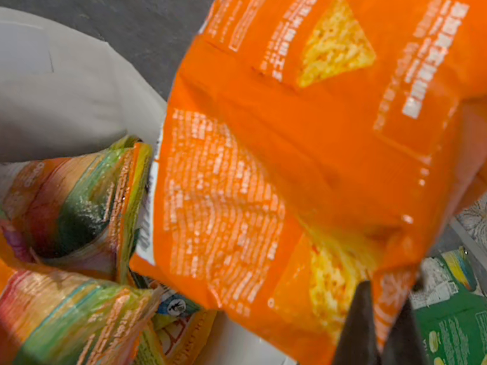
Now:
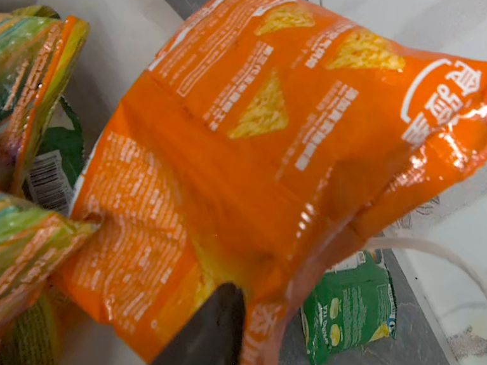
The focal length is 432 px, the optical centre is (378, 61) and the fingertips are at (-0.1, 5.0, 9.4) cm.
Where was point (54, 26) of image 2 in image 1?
[127, 153]
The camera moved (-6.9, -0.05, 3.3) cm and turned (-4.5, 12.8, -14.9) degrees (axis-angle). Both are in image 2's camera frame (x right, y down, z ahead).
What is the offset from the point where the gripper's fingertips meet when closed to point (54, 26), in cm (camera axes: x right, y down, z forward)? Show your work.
Match in image 1: (127, 153)
Lens distortion: small
Without the rotation = (127, 153) rotated by (4.5, -12.8, 14.9) degrees = (-35, 39)
Parallax in x = -35 - 54 = -89 px
Pixels from centre = -35 - 378 = -413 px
Depth = (focal length * move right - pixels from centre * move ahead) / parallax = (432 * (-6.9) - (-413) * 3.3) / (-89) = (-2980.8 - (-1362.9)) / (-89) = -1617.9 / (-89) = 18.2 cm
Right of the camera = (x - centre x) * depth / focal length = (54 - 378) * 18.2 / 432 = -13.7 cm
Down from the camera = (y - centre y) * depth / focal length = (26 - 61) * 18.2 / 432 = -1.5 cm
Offset = (right, down, depth) - fingertips = (-13.7, -1.5, 18.2) - (-0.1, 5.0, 9.4) = (-13.6, -6.5, 8.8) cm
Would the fingertips close on that exact spot? no
